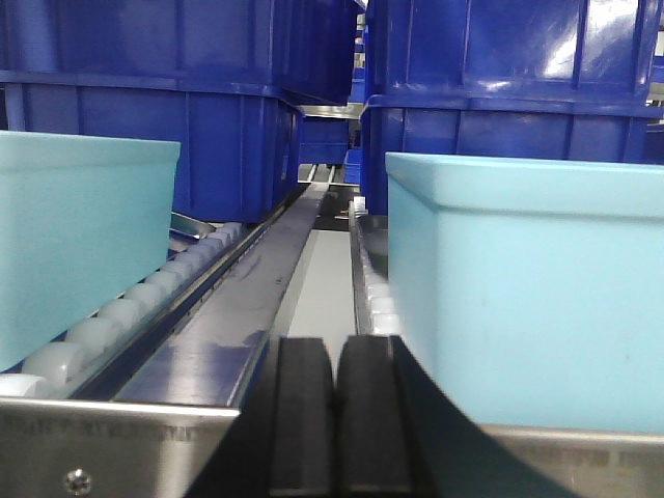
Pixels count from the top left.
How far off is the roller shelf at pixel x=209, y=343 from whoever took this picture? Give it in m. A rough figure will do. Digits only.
0.28

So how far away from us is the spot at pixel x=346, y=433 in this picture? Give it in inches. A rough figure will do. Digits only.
3

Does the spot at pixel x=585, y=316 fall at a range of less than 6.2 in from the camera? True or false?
false

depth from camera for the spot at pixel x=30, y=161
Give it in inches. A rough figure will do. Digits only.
10

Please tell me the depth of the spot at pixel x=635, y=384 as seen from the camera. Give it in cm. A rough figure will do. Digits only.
22

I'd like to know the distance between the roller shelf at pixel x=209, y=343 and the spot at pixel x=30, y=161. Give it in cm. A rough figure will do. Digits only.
13

